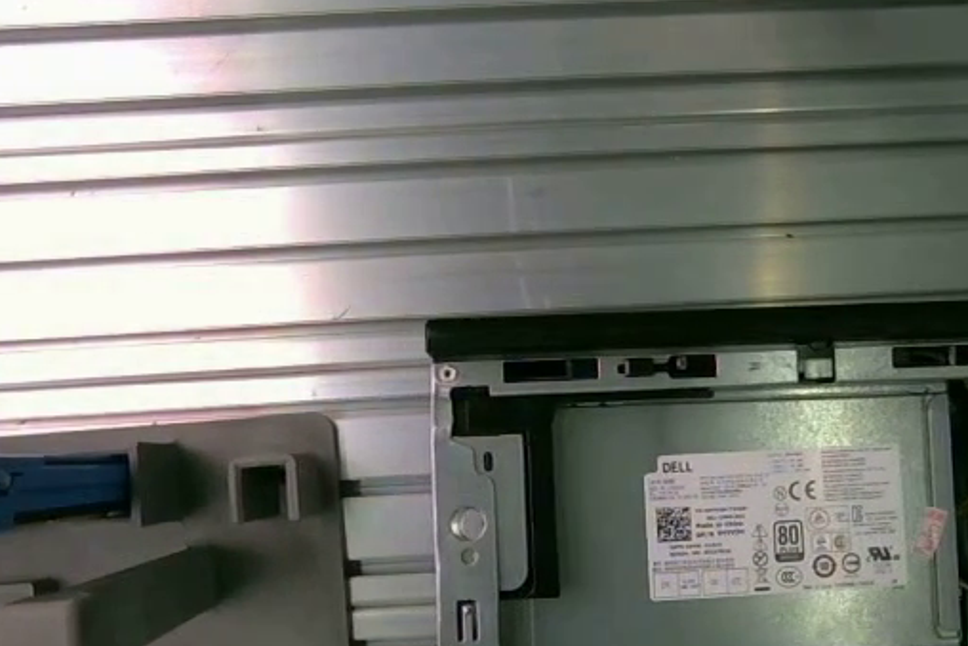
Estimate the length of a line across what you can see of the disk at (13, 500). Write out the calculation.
Physical size ≈ 2.3 cm
Edge pixels: (12, 458), (15, 525)
Apparent size = √((15 − 12)² + (525 − 458)²) = 67 px
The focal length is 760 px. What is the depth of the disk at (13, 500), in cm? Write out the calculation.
Depth = focal length × physical size ÷ apparent size = 760 × 2.3 ÷ 67 = 26.1 cm
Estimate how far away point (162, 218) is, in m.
0.38
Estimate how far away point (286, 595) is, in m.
0.37
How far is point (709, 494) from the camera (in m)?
0.22
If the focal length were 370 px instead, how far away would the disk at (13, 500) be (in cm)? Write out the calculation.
Depth = focal length × physical size ÷ apparent size = 370 × 2.3 ÷ 67 = 12.7 cm
